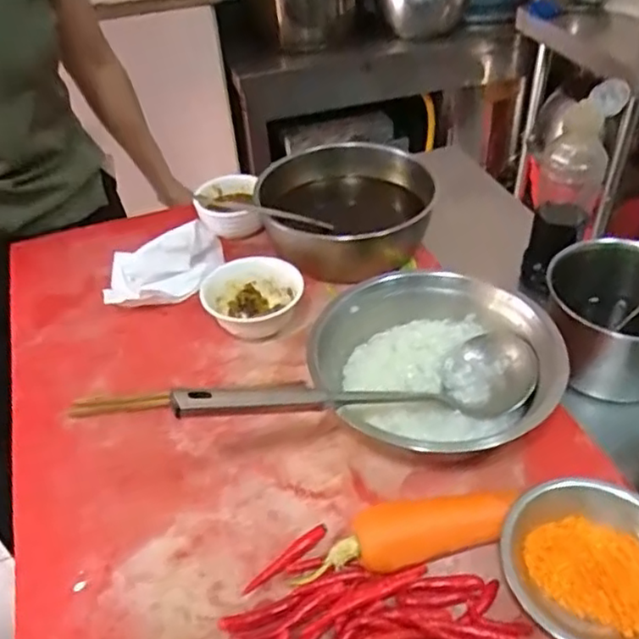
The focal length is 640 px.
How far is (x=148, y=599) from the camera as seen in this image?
1.661 ft

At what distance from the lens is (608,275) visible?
0.698 m

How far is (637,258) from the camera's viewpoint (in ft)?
2.230

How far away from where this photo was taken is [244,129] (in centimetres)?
179.2

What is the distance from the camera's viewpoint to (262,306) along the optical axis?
2.481 feet

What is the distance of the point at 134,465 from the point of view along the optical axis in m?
0.601

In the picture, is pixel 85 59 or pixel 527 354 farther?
pixel 85 59

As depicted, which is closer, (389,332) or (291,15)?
(389,332)

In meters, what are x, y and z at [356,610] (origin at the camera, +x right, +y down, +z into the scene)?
(0.027, 0.214, 0.472)

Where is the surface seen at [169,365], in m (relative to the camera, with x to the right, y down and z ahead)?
(-0.157, 0.049, 0.686)

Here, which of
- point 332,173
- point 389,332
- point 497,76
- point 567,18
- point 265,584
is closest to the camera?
point 265,584

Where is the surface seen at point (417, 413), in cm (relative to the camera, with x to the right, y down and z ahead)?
(9.2, 8.8, 60.1)

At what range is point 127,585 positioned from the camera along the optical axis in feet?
1.686

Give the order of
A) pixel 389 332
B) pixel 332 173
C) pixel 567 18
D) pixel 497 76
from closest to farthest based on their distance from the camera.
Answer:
pixel 389 332 < pixel 332 173 < pixel 567 18 < pixel 497 76

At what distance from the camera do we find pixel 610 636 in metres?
0.458

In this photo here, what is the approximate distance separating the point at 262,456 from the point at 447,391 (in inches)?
7.48

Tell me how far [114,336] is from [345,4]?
1363 millimetres

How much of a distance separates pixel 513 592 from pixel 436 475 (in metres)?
0.119

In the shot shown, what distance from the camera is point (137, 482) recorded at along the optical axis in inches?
23.15

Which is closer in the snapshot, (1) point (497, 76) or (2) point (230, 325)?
(2) point (230, 325)

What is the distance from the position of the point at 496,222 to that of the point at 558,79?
45.4 centimetres

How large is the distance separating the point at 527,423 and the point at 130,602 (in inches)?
13.45

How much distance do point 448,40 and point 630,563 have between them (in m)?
1.491
